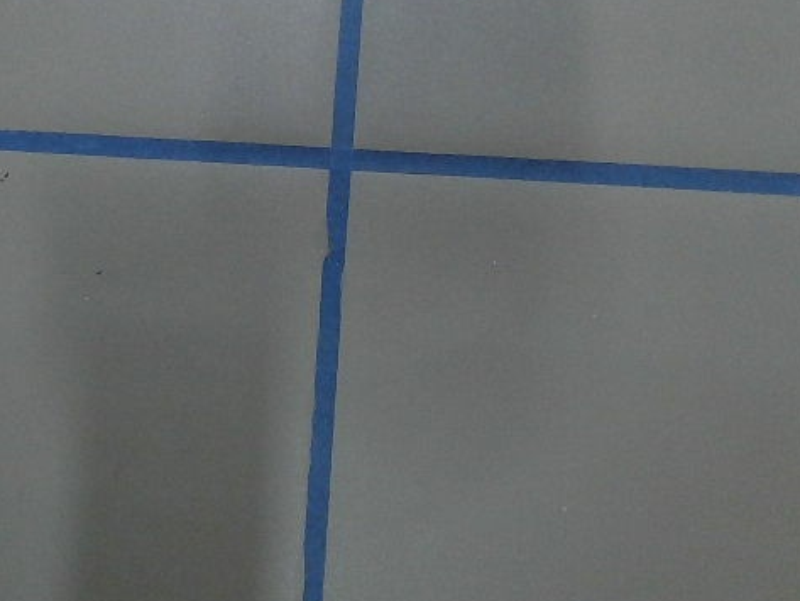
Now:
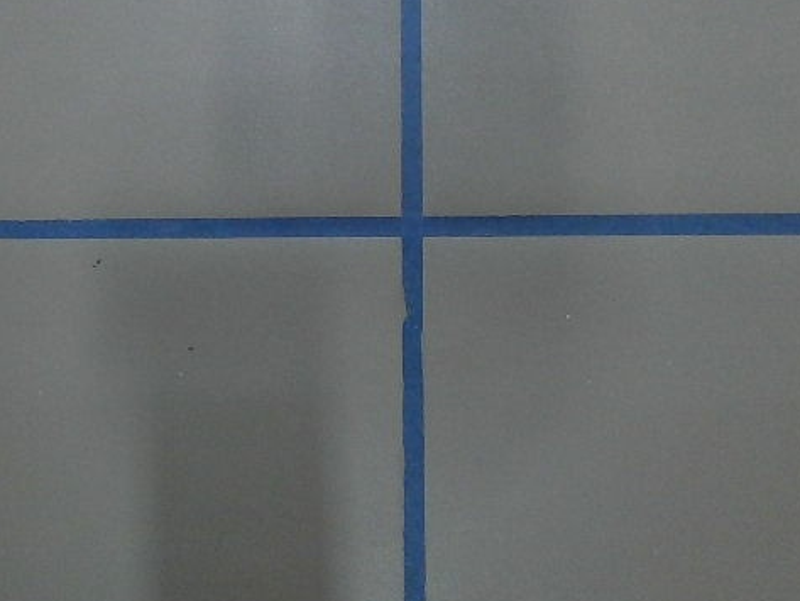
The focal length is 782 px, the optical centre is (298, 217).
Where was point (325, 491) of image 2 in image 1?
[230, 429]
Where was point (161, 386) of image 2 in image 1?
[65, 311]
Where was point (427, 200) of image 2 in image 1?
[358, 133]
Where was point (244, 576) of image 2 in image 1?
[139, 512]
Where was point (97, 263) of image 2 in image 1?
[5, 176]
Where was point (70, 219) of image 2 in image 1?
out of view
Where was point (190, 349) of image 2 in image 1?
[98, 273]
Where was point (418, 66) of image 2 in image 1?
out of view
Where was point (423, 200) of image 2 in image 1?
[354, 132]
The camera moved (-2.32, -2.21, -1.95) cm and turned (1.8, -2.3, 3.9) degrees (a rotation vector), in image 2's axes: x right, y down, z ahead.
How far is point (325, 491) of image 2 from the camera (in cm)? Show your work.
Same point in image 1: (230, 429)
Lens distortion: small
Without the rotation = (230, 429) rotated by (-1.8, 2.3, -3.9) degrees = (277, 458)
Disparity in x = 277 - 325 = -48 px
Pixels from centre = 277 - 298 = -21 px
Depth = (focal length * move right - pixels from centre * move ahead) / disparity = (782 * (-2.32) - (-21) * (-1.95)) / (-48) = (-1814.24 - 40.95) / (-48) = -1855.19 / (-48) = 38.6 cm
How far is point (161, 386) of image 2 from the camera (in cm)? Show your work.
Same point in image 1: (65, 311)
Lens distortion: small
Without the rotation = (65, 311) rotated by (-1.8, 2.3, -3.9) degrees = (105, 349)
Disparity in x = 105 - 161 = -56 px
Pixels from centre = 105 - 298 = -193 px
Depth = (focal length * move right - pixels from centre * move ahead) / disparity = (782 * (-2.32) - (-193) * (-1.95)) / (-56) = (-1814.24 - 376.35) / (-56) = -2190.59 / (-56) = 39.1 cm
